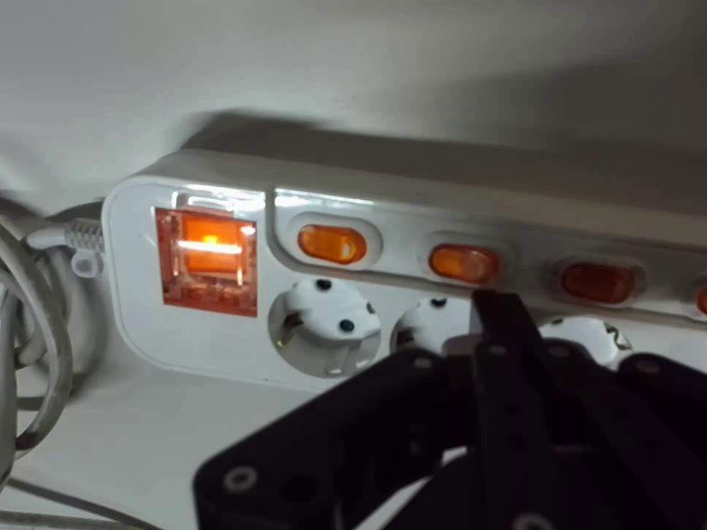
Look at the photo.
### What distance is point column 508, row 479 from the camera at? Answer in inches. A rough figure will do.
The depth is 3 inches.

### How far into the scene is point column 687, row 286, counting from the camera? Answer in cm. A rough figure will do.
About 16 centimetres.

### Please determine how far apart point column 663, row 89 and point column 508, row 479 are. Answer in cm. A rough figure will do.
Estimated: 15 centimetres.

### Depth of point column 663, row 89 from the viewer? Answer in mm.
Somewhere near 170 millimetres.

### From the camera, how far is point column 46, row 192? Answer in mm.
227 millimetres.

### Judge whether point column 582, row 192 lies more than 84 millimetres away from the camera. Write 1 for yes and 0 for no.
1

